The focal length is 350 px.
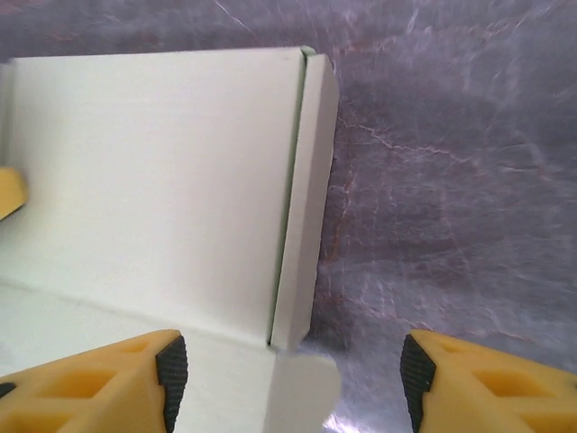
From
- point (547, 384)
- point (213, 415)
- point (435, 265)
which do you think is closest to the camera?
point (547, 384)

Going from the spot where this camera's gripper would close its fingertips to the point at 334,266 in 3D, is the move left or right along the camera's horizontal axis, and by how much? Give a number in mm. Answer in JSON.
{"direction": "right", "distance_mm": 18}

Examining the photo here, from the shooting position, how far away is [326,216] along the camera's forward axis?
15.5 cm

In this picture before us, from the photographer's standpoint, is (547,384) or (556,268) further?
(556,268)

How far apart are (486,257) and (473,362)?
0.250 ft

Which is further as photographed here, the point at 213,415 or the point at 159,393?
the point at 213,415

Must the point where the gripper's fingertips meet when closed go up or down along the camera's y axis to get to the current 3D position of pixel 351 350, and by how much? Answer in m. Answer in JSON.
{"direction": "down", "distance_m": 0.023}

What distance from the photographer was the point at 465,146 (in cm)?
13.9

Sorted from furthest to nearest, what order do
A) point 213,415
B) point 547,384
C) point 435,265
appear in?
point 435,265
point 213,415
point 547,384

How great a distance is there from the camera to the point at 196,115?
128 millimetres

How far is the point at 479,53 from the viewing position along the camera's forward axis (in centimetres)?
13.9

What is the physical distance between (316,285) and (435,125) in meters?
0.083

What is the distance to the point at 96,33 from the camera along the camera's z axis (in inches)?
7.84

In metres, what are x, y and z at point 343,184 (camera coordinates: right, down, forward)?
(0.022, -0.013, 0.153)

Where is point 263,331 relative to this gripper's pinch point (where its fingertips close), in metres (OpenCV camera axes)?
(-0.010, 0.004, 0.023)

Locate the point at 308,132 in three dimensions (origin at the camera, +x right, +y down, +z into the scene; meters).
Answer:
(0.005, -0.027, 0.116)

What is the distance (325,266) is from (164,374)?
0.288 ft

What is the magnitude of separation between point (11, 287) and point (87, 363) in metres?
0.117

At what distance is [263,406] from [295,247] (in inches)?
2.13

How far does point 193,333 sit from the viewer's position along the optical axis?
4.92 inches

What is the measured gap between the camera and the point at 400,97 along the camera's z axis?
5.81 inches

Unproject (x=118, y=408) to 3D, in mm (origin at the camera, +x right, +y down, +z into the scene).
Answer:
(-30, 34, 60)

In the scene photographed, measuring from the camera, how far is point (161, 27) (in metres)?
0.185

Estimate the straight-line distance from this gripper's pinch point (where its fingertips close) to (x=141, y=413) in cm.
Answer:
3.9

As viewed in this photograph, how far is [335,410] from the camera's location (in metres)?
0.151

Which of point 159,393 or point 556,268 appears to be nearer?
point 159,393

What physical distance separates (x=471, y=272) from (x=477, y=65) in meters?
0.082
